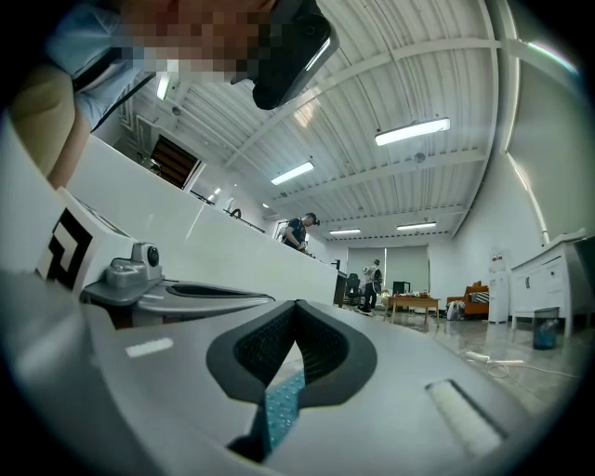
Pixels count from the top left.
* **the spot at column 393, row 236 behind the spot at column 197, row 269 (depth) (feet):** 14.3
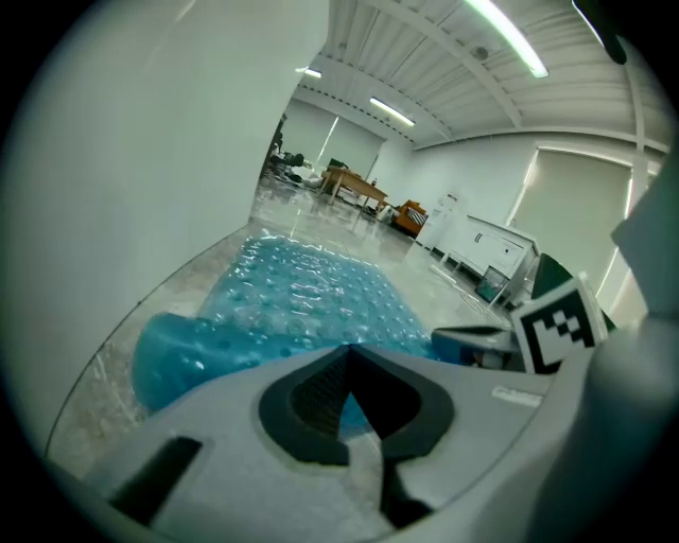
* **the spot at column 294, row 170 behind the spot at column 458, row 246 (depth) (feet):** 7.5
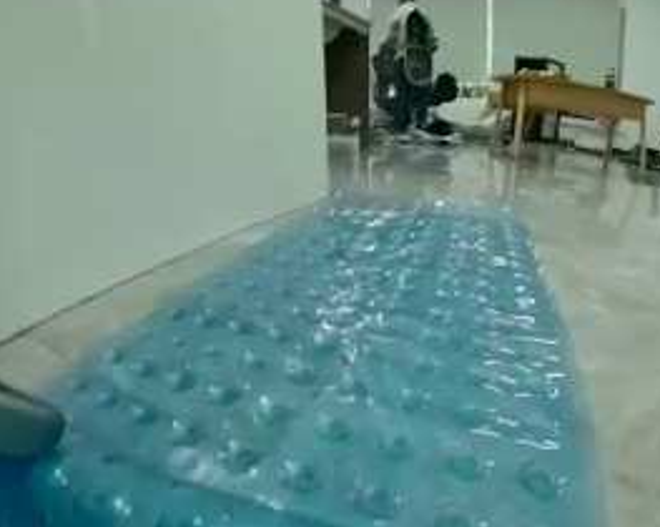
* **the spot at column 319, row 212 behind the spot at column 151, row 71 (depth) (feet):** 1.0
